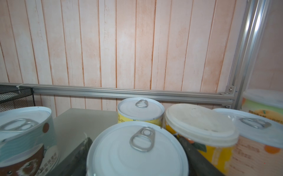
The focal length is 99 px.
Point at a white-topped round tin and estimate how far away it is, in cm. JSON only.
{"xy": [116, 160], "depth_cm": 6.9}
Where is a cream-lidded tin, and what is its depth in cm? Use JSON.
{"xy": [199, 121], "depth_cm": 9.8}
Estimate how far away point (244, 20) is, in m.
0.30
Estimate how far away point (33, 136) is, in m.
0.10
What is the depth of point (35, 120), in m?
0.11
